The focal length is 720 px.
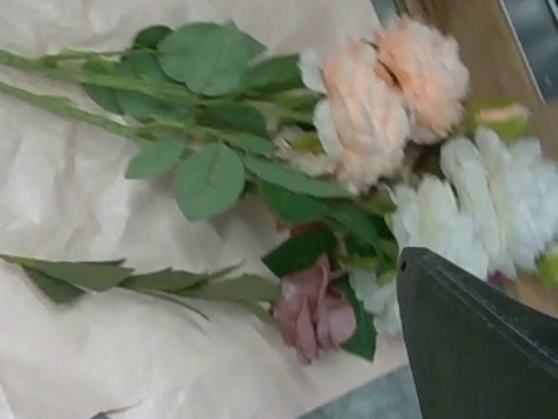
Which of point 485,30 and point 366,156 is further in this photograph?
point 485,30

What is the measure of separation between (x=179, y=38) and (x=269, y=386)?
0.598 ft

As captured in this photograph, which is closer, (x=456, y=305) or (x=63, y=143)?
(x=456, y=305)

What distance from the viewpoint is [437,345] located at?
0.411 feet

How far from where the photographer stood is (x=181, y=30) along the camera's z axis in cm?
36.7

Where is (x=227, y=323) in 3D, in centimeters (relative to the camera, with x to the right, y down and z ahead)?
(-2.7, 5.7, 36.4)

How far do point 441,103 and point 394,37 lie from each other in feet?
0.134

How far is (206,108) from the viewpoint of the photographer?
35.2cm

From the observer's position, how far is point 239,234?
375mm

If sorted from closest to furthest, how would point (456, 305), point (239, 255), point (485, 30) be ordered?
point (456, 305) < point (239, 255) < point (485, 30)

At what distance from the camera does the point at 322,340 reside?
33.8cm

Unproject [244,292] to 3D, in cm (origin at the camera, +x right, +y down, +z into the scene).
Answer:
(-1.7, 3.9, 34.4)

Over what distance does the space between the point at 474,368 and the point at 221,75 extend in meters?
0.266

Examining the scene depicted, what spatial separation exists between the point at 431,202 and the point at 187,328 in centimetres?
13.3

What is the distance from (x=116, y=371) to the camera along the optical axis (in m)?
0.343

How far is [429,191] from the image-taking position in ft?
1.166

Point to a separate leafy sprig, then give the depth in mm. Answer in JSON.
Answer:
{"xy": [110, 272], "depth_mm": 338}

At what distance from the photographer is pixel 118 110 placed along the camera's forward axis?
0.365 metres
